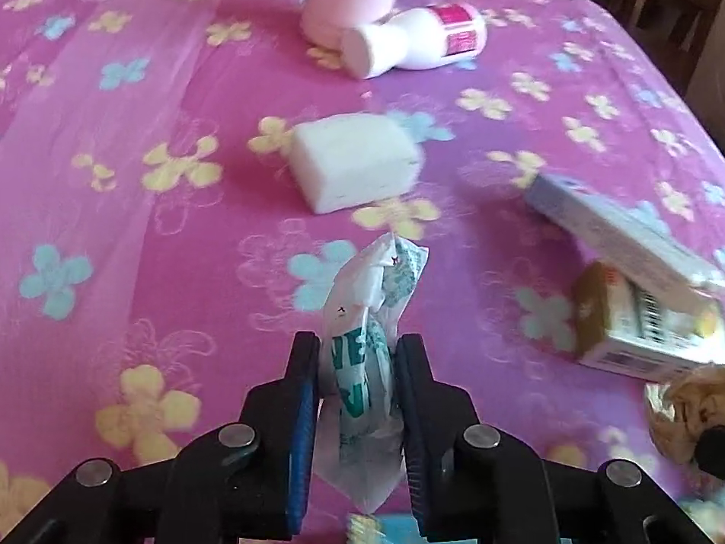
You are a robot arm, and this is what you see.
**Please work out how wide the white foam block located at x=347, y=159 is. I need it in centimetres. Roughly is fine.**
6 centimetres

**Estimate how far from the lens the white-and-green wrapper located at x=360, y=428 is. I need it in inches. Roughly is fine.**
4 inches

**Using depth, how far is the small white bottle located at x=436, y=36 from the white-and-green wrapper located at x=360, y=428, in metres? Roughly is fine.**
0.29 metres

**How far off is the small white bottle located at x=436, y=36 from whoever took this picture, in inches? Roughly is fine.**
12 inches

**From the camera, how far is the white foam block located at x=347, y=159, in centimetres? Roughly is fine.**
22 centimetres

